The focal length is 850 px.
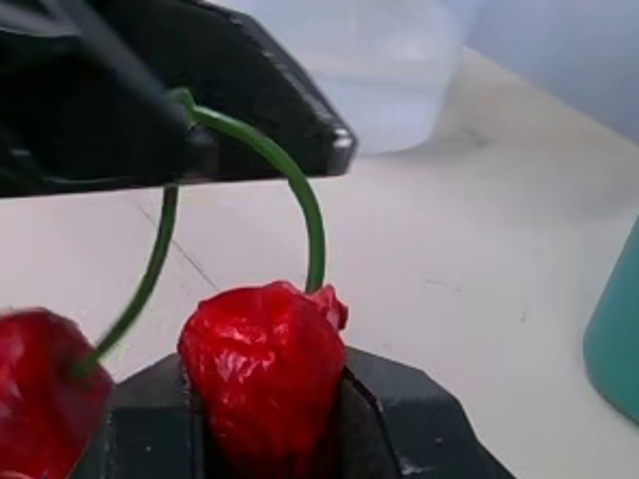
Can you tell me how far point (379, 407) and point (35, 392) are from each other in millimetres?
42

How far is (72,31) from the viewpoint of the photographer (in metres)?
0.093

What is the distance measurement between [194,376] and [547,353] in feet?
1.286

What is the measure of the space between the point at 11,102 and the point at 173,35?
0.042m

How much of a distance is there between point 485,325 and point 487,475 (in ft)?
1.301

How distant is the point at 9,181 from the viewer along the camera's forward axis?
0.102 meters

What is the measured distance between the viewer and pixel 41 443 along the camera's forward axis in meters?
0.092

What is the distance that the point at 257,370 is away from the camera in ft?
0.266

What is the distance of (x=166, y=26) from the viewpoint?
0.446ft

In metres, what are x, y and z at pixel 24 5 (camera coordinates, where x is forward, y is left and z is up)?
(0.096, 0.034, 0.027)

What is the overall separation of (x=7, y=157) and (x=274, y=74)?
0.140 feet

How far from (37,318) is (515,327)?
39.2cm

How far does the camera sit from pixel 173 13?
135 millimetres

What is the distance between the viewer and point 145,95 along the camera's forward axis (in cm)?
9.5

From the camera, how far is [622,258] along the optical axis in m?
0.423

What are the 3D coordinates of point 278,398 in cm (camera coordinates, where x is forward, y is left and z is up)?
(8.1, 0.4, -1.5)

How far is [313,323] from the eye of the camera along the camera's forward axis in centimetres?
8.6

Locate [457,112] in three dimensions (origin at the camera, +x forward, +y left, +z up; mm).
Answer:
(661, -100, 94)
